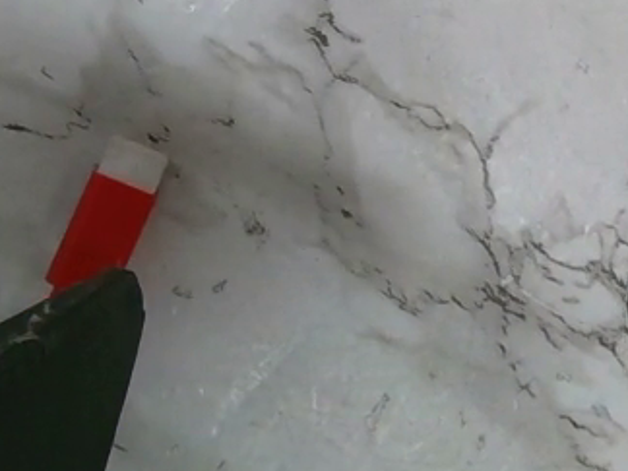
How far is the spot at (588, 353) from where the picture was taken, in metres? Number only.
0.21
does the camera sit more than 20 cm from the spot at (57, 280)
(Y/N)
N
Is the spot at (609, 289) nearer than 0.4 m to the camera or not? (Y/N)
Y
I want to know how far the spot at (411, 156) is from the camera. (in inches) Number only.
7
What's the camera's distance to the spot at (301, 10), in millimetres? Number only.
178
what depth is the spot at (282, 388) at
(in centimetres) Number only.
20
